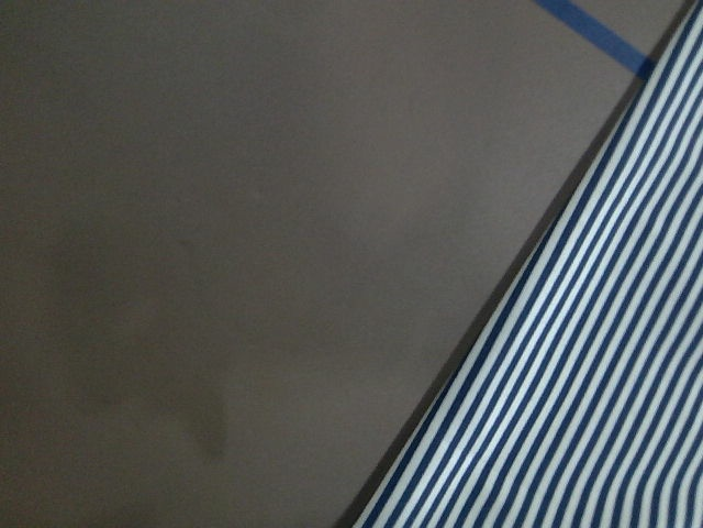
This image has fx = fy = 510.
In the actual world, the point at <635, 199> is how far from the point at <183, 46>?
7.5 in
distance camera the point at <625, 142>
8.2 in
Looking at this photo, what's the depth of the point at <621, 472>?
8.1 in
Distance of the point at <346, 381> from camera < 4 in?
no
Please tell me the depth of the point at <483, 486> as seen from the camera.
7.8 in
